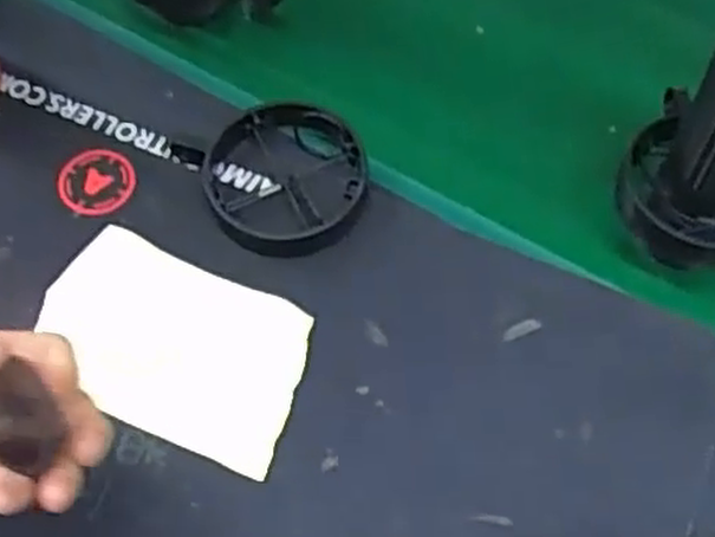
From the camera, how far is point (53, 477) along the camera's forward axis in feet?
1.286

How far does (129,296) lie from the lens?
562 millimetres

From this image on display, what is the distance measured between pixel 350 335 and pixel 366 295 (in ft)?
0.093

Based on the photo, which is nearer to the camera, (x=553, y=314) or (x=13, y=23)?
(x=553, y=314)

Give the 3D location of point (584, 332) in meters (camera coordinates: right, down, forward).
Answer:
(0.137, 0.039, 0.559)

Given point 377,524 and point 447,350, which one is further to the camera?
point 447,350

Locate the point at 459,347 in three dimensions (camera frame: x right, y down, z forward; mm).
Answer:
(61, 47, 553)

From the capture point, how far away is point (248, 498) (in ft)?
1.643

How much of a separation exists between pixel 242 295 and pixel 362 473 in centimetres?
13.1

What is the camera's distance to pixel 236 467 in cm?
50.9

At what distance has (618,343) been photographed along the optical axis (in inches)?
21.85

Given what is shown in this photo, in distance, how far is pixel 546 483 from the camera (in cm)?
51.1

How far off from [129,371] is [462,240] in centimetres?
22.1

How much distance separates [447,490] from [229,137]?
0.893ft

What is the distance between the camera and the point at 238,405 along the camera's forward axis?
525 millimetres

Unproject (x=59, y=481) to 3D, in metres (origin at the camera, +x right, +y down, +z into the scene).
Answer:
(-0.127, 0.091, 0.392)

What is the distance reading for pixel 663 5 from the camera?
822 mm

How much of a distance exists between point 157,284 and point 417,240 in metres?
0.165

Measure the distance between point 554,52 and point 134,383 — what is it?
1.857 ft

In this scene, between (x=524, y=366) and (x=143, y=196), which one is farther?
(x=143, y=196)

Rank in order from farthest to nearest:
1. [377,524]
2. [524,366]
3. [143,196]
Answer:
1. [143,196]
2. [524,366]
3. [377,524]

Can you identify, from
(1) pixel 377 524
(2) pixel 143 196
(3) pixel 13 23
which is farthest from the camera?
(3) pixel 13 23

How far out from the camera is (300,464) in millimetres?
512
